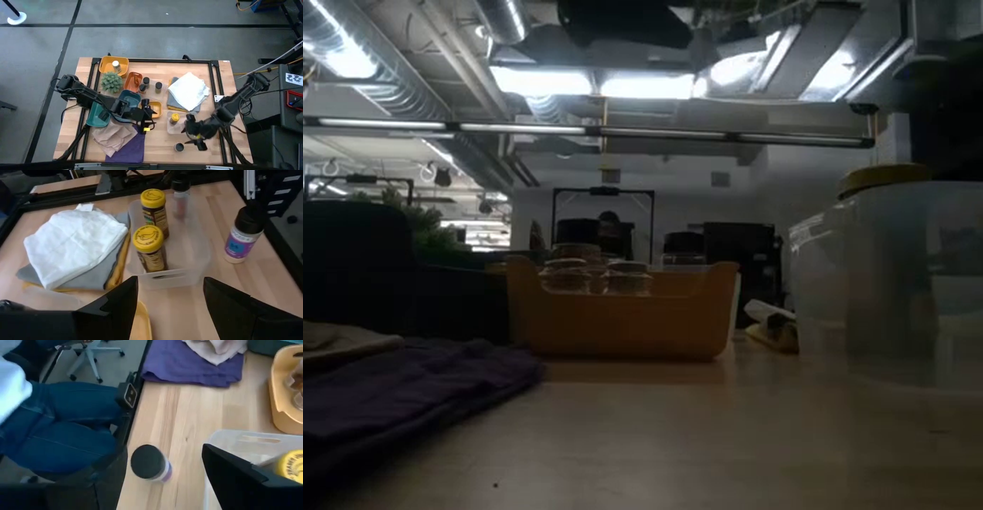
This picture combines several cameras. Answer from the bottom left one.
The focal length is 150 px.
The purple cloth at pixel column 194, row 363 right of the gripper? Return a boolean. true
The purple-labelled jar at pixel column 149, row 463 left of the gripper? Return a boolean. true
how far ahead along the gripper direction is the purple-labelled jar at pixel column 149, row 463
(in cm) 7.0 centimetres
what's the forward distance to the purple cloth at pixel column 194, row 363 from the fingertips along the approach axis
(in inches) 11.9 inches
